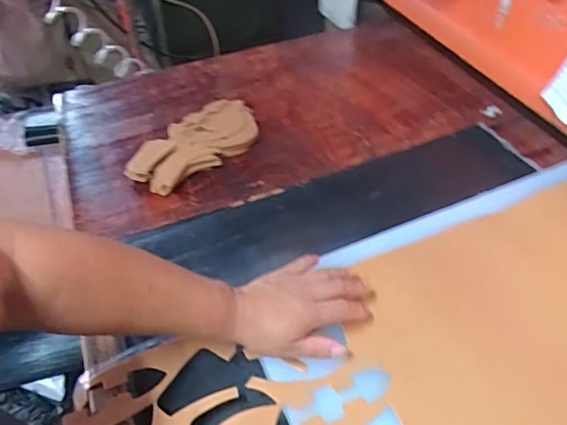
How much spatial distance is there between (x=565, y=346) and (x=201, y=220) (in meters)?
0.518

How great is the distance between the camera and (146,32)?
8.270 feet

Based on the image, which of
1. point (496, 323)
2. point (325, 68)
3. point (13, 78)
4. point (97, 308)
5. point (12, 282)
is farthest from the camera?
point (13, 78)

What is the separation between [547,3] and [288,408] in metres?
0.572

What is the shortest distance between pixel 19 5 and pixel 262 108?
1700mm

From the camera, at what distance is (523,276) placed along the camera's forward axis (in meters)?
0.702

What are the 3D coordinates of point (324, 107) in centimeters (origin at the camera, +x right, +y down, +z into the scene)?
(7.0, -17.8, 87.3)

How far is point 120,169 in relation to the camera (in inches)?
30.49

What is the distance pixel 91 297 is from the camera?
0.372m

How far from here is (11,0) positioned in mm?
2065

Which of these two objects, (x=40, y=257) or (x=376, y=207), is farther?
(x=376, y=207)

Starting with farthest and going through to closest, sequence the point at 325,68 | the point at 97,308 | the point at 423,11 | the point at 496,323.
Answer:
the point at 325,68 > the point at 423,11 > the point at 496,323 > the point at 97,308

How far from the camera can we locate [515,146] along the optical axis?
2.525 ft

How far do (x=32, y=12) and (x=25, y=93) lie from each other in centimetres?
38.8

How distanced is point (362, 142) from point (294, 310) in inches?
15.91

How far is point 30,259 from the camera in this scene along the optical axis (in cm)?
34.2

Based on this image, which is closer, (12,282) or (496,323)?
(12,282)

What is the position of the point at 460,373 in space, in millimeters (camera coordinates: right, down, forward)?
(253, 231, 736)

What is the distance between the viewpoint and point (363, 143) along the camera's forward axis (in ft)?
2.607

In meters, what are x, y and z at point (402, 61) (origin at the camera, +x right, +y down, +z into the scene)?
(0.218, -0.277, 0.951)

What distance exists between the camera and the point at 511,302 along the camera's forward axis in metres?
0.710

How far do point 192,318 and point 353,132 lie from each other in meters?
0.479
